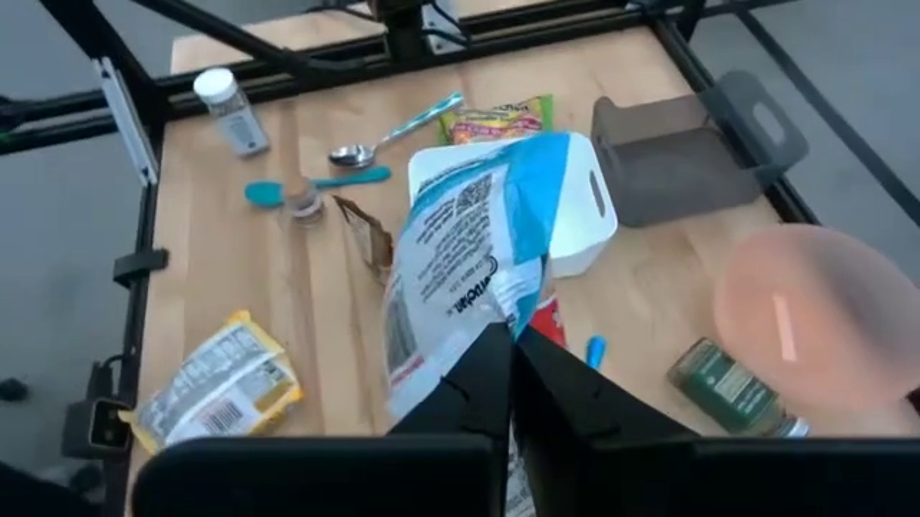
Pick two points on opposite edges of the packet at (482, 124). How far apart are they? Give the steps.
True size ≈ 14.3 cm
Opposite edges: (442, 131), (552, 112)
Size in the image = √((552 - 442)² + (131 - 112)²) = 112 px
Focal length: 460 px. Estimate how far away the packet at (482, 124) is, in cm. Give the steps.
Distance = focal length · true size / size in the image = 460 · 14.3 / 112 = 58.7 cm
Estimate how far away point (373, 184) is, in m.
0.58
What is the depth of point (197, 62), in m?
0.69
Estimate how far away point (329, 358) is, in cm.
47.3
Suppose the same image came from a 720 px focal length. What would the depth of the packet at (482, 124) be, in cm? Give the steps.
Distance = focal length · true size / size in the image = 720 · 14.3 / 112 = 91.9 cm
